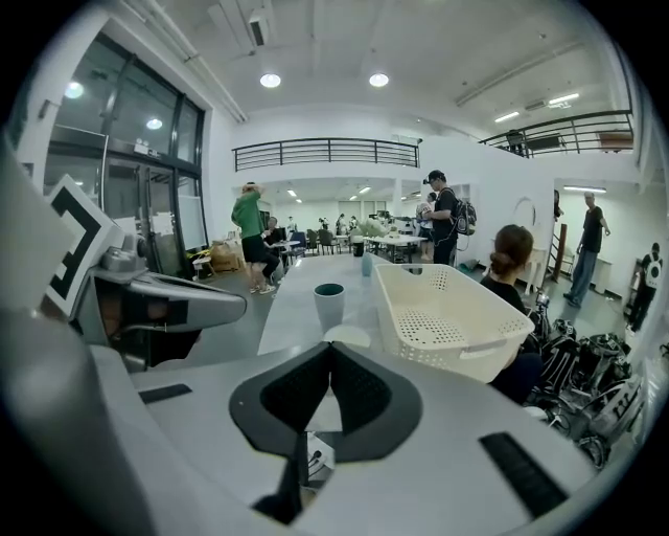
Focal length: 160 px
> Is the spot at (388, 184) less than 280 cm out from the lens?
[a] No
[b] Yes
a
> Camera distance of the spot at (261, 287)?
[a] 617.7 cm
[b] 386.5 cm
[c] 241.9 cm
c
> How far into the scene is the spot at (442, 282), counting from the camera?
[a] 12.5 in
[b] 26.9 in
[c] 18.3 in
c
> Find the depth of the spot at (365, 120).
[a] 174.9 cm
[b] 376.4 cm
b
